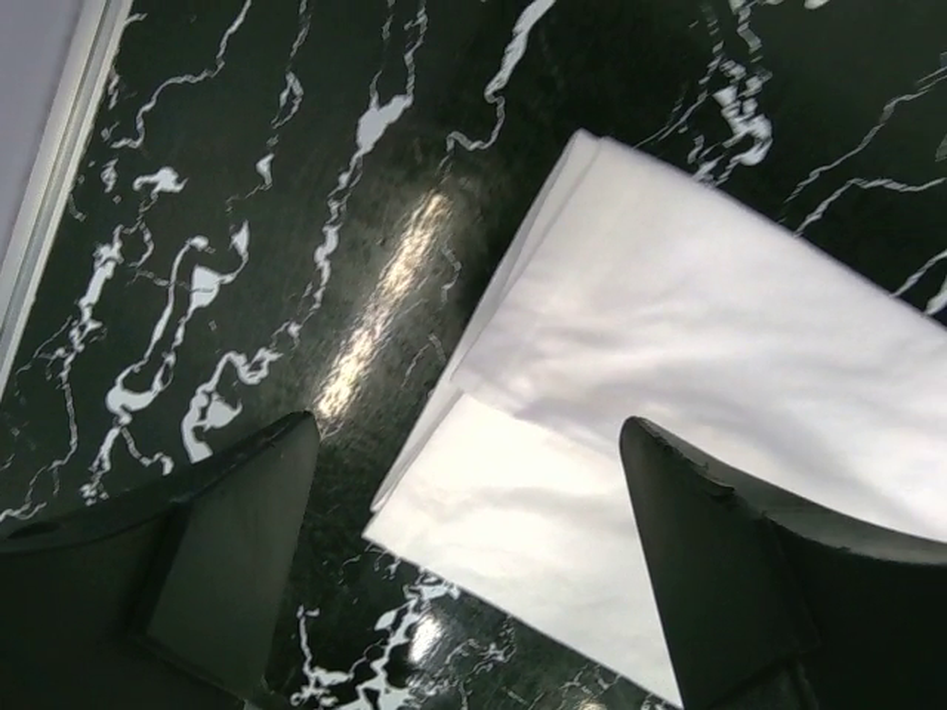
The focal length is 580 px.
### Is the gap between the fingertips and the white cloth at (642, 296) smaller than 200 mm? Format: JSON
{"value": true}

